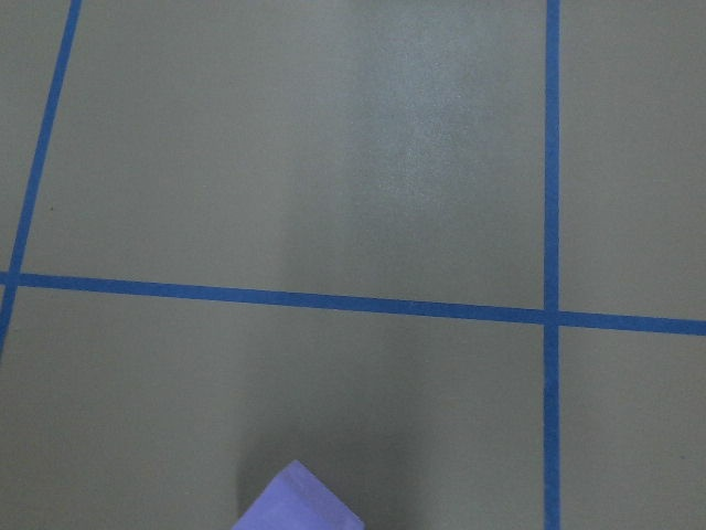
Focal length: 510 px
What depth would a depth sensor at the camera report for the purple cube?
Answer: Close to 28.3cm.
